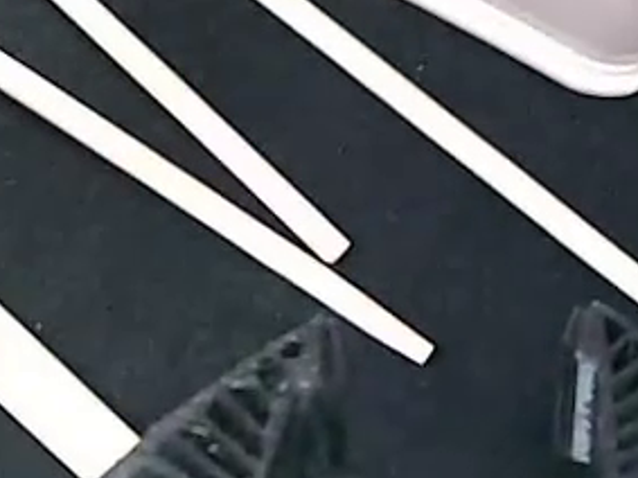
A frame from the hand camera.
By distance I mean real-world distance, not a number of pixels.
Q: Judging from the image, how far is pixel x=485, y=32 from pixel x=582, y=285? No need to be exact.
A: 5 cm
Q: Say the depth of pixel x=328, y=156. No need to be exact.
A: 19 cm
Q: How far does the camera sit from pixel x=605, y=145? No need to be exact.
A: 19 cm
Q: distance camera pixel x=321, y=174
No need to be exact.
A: 19 cm
